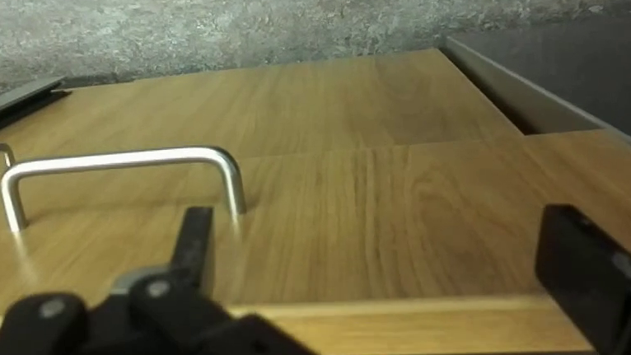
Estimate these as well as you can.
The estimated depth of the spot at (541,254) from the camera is 16.5 centimetres.
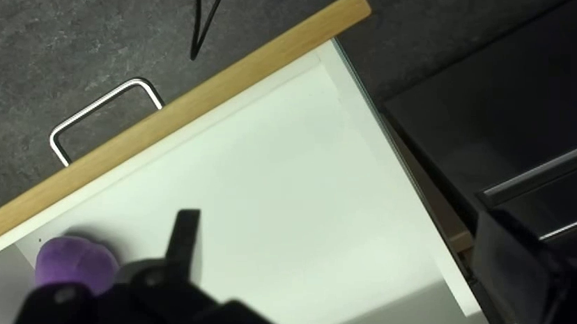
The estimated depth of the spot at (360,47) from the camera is 110.9 centimetres.
